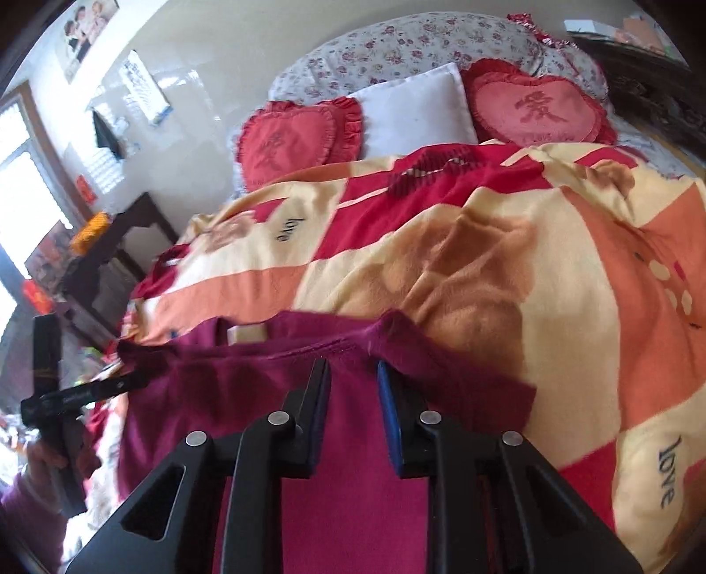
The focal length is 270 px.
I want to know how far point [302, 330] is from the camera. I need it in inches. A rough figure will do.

8 inches

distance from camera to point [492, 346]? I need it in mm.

144 millimeters

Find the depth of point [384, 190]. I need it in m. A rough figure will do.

0.33 meters

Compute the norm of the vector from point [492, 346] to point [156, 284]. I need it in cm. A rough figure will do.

56 centimeters

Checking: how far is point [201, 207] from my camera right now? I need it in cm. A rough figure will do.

137 centimeters

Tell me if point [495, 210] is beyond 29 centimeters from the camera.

No

